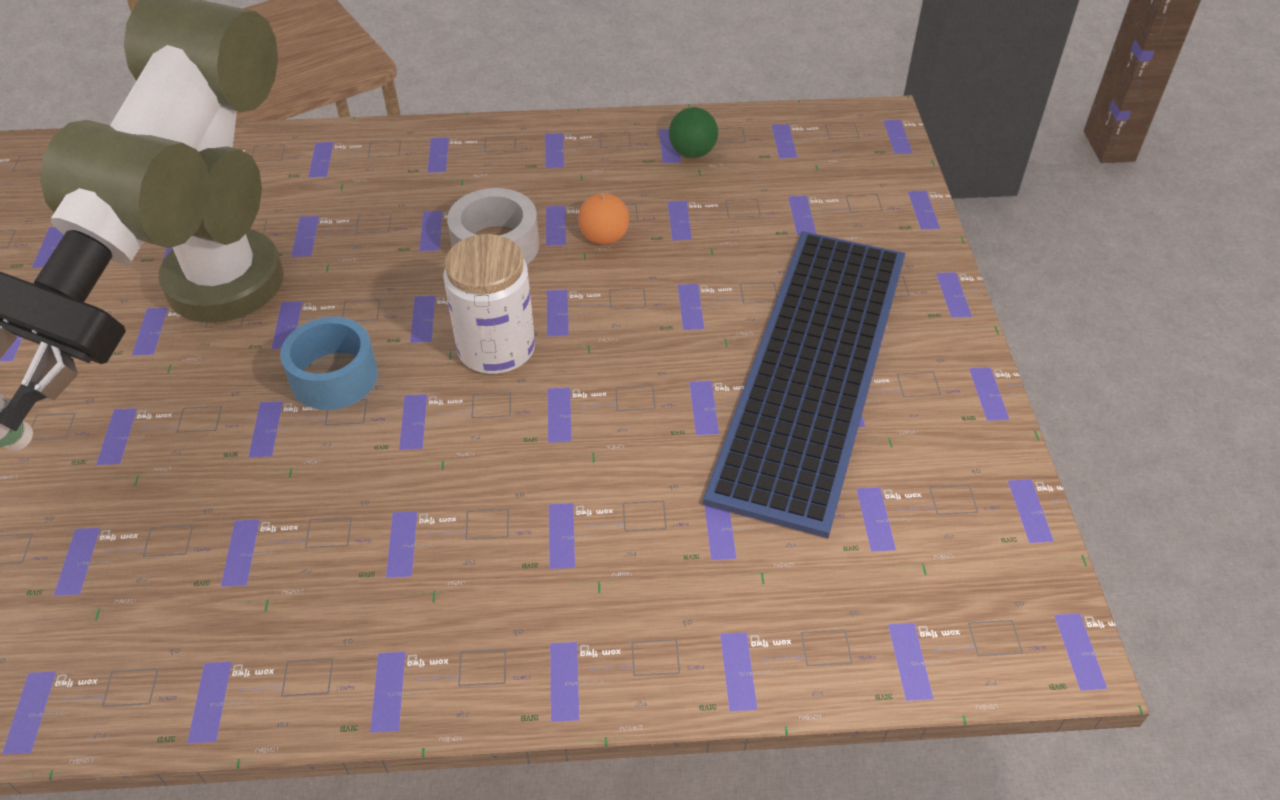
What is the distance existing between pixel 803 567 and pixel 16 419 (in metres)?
0.756

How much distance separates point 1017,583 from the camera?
1074 mm

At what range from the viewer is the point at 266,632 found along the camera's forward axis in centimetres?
104.2

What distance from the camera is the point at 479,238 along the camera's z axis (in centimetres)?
119.8

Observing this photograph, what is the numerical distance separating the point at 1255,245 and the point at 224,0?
2958 mm

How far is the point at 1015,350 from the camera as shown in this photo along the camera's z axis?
2.434m

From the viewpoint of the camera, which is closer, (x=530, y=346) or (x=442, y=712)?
(x=442, y=712)

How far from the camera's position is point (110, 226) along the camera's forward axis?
107.9 cm

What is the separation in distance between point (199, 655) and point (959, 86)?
2.098 metres

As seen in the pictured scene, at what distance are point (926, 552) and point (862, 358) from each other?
248 millimetres

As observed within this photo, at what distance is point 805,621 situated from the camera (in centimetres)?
104.8

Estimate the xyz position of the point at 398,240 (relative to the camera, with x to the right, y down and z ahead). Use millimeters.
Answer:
(-304, -201, 1404)

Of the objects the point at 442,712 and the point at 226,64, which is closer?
the point at 442,712

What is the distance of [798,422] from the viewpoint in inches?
46.65

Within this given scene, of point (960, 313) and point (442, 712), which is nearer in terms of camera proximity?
point (442, 712)

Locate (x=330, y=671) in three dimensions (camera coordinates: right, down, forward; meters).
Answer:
(-0.281, 0.247, 1.016)

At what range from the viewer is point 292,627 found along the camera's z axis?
1045mm
